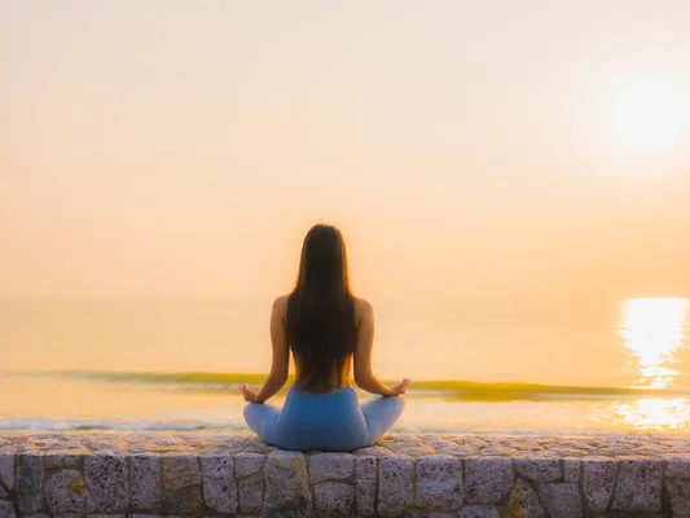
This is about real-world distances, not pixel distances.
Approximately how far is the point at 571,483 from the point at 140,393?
17.5 metres

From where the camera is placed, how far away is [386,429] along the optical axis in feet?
17.0

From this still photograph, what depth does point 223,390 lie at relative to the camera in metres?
20.9

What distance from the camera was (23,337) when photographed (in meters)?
39.5

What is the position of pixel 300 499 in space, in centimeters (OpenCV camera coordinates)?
(-25, 137, 469)

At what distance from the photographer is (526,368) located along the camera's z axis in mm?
28550

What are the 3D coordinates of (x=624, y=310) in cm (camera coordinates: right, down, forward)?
(2584, 473, 7652)

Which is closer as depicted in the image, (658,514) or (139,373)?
(658,514)

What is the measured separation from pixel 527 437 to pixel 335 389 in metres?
1.63

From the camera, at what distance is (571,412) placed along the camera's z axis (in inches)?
659

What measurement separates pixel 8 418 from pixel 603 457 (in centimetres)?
1116

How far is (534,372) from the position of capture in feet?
89.2

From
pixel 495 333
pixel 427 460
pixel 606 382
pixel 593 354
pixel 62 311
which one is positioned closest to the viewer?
pixel 427 460

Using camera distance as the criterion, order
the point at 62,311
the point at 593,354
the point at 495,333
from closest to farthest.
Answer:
the point at 593,354, the point at 495,333, the point at 62,311

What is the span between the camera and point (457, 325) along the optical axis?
48914 mm

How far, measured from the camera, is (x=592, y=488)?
4.71 m

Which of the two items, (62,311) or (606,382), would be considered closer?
(606,382)

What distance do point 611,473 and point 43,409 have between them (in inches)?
599

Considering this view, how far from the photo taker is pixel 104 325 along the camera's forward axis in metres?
47.6

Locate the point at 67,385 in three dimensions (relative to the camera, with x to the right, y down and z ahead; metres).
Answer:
(-7.53, 3.43, 22.36)

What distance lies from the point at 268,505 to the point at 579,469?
1.78 metres

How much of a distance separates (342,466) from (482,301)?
7507 centimetres

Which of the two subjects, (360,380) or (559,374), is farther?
(559,374)
